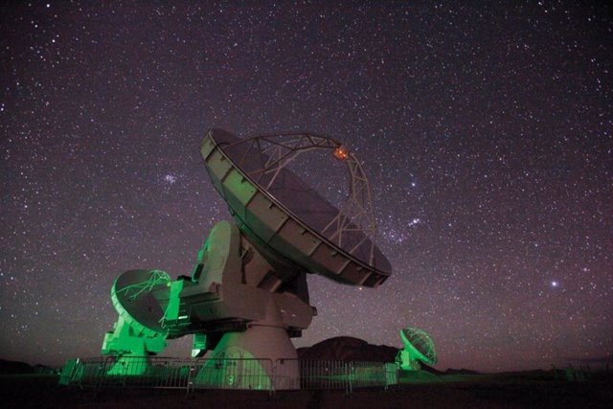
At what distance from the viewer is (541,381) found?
21.0m

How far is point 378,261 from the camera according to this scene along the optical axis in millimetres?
15602

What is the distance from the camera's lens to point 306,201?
685 inches

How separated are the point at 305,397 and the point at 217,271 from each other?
17.1 ft

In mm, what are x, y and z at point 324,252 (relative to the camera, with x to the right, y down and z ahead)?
(558, 1508, 12961)

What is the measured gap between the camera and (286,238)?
12.9 meters

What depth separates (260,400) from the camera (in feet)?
32.1

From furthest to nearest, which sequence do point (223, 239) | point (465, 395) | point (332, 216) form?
1. point (332, 216)
2. point (223, 239)
3. point (465, 395)

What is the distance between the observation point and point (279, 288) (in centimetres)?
1530

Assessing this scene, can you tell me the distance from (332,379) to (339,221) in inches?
230

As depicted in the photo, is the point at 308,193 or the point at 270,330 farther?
the point at 308,193

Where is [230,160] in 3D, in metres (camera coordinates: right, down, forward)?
(-2.52, -1.46, 13.62)

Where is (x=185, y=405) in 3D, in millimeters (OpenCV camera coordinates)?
(-2638, 4379, 8961)

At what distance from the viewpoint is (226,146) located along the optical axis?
14.6 m

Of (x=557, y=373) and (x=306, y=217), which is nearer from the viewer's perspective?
(x=306, y=217)

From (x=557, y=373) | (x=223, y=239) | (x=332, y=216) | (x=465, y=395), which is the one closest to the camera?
(x=465, y=395)

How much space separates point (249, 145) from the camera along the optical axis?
56.7 ft

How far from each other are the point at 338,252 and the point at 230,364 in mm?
5049

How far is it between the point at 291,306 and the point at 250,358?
3.52 metres

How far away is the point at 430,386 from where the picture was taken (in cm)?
1748

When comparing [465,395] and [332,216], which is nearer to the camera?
[465,395]

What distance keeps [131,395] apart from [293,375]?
523 centimetres

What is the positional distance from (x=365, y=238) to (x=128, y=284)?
44.0ft
